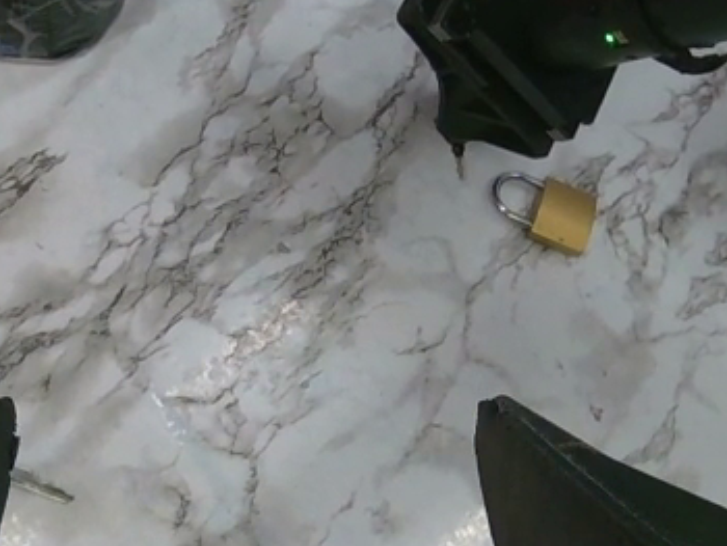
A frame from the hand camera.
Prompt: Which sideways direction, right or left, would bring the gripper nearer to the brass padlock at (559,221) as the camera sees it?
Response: right

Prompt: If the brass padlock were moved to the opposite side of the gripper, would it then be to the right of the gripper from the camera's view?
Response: no

